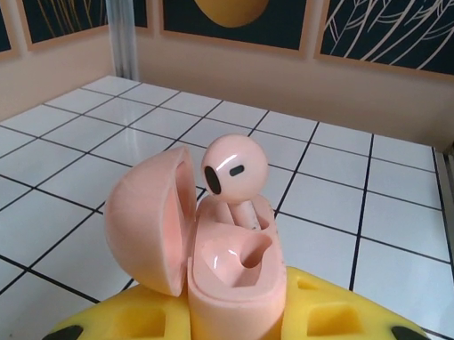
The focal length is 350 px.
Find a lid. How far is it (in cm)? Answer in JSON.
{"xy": [150, 206], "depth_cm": 6.6}
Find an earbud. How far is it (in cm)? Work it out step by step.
Location: (233, 163)
Edges: (204, 175), (264, 184)
Size in pixels = sqrt((264 - 204)^2 + (184 - 175)^2) = 61 px
Physical size: about 1.4 cm
Distance = focal length * physical size / size in pixels = 350 * 1.4 / 61 = 8.0 cm
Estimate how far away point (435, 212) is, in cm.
45.9
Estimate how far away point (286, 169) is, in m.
0.527
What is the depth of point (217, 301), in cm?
6.4
